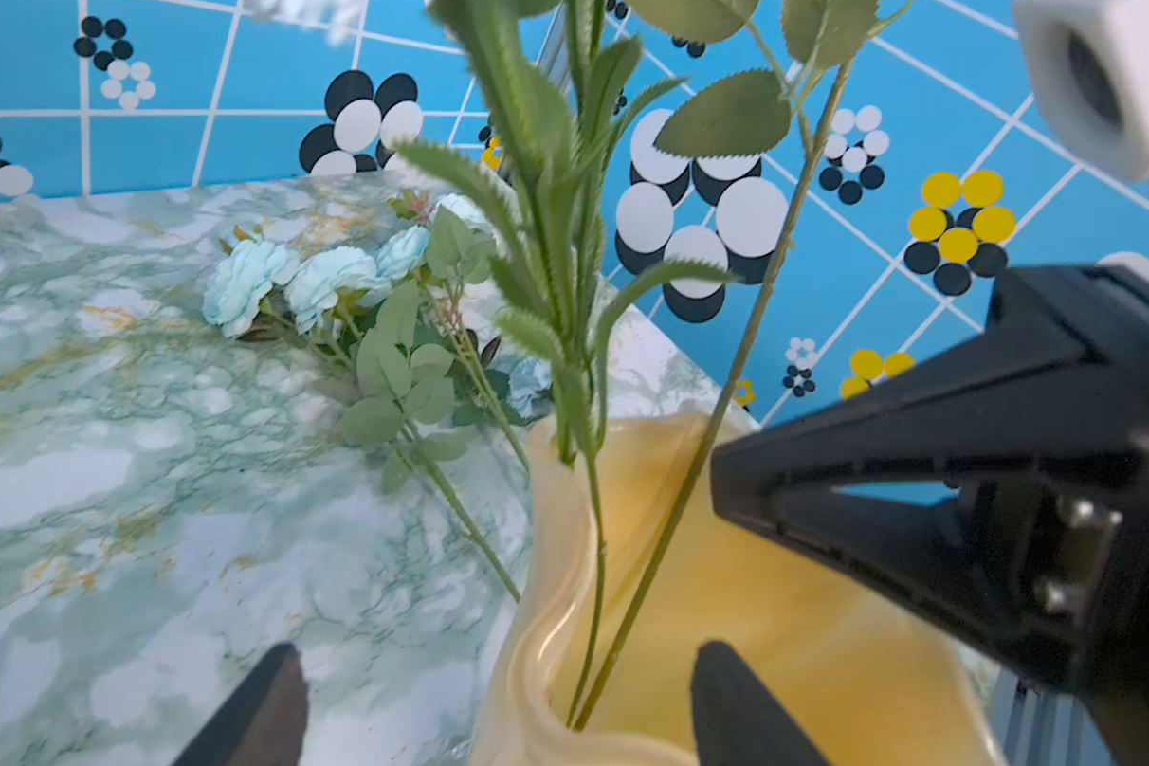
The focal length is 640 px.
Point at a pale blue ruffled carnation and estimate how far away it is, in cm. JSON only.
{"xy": [258, 265], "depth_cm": 46.4}
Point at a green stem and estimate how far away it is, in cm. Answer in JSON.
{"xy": [675, 514], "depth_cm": 23.5}
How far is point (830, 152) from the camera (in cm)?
61.7
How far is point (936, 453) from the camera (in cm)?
13.3
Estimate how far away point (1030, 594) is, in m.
0.137
